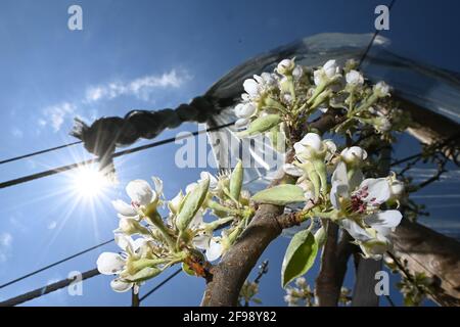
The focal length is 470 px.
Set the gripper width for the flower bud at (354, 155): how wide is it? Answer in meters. 0.012 meters.
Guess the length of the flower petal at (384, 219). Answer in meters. 0.017 meters.
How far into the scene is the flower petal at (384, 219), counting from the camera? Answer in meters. 0.216 meters.
